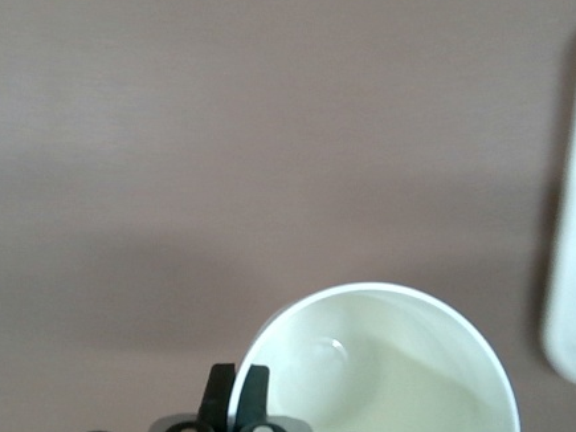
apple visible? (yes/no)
No.
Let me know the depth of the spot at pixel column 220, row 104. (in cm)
About 30.8cm.
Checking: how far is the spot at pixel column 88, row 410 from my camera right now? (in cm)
About 33.0cm.
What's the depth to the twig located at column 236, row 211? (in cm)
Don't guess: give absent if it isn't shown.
absent
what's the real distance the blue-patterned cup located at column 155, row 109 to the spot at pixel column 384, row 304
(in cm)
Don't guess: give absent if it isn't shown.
absent
